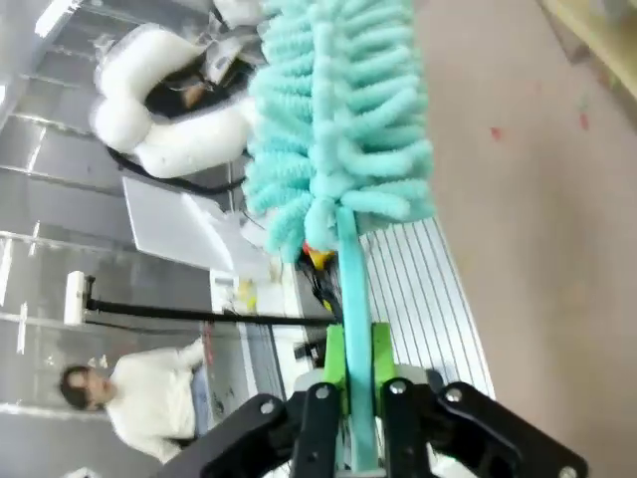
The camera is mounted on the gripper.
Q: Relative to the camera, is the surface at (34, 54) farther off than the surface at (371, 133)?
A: yes
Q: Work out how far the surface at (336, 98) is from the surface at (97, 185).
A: 3.35 metres
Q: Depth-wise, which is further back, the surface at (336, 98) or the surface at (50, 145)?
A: the surface at (50, 145)
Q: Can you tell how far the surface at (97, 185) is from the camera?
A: 2.82 metres
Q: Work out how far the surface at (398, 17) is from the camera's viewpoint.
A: 0.14 metres
